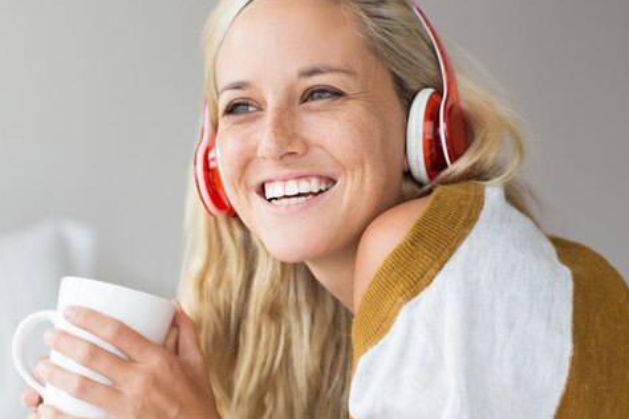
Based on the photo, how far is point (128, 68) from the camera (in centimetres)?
206

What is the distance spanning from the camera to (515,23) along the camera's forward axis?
2.81 metres

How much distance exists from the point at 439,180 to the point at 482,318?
0.31 metres

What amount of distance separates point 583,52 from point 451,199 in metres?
2.22

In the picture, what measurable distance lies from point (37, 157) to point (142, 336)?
105 centimetres

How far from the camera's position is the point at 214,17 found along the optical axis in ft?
4.00

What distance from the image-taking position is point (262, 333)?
133 cm

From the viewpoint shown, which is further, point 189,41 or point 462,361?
point 189,41

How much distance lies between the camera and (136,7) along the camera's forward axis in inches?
81.0

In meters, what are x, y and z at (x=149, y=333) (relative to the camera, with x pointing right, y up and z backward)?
(-0.16, -0.12, -1.02)

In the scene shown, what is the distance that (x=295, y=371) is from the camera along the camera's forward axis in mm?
1326

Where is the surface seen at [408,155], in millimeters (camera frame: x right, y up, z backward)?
(104, 60, -1119)

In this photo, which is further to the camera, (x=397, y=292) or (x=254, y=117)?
(x=254, y=117)

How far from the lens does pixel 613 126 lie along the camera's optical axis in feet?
10.2

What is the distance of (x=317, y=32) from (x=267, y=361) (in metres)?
0.45

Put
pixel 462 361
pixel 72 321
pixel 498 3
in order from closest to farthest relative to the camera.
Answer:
pixel 462 361
pixel 72 321
pixel 498 3

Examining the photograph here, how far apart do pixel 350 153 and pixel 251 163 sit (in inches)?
4.8

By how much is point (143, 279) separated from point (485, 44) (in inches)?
46.4

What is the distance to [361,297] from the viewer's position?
3.06ft

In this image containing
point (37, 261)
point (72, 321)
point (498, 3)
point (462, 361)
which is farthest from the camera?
point (498, 3)

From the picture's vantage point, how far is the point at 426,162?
1103 millimetres

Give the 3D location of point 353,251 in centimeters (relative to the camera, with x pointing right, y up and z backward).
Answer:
(4, -5, -115)

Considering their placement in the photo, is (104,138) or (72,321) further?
(104,138)
